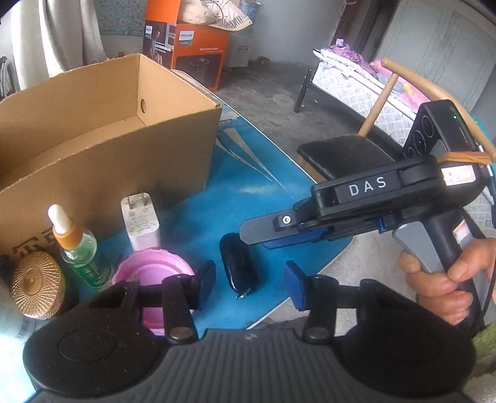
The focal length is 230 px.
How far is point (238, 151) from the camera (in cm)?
33.6
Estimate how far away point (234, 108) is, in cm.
137.4
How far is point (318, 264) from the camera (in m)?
0.25
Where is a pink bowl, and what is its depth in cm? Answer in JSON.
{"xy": [149, 273], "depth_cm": 18.3}
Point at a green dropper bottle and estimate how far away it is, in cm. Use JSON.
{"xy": [76, 245], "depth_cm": 12.5}
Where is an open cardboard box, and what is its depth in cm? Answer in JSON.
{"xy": [108, 130], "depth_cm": 29.7}
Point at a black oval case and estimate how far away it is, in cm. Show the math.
Location: (239, 267)
Endpoints: (224, 268), (253, 260)
Size in the image = √((253 − 224)² + (268 − 260)²) = 30 px
Actual size ≈ 3.0 cm
Distance = focal length × actual size / size in the image = 230 × 3.0 / 30 = 23.0 cm
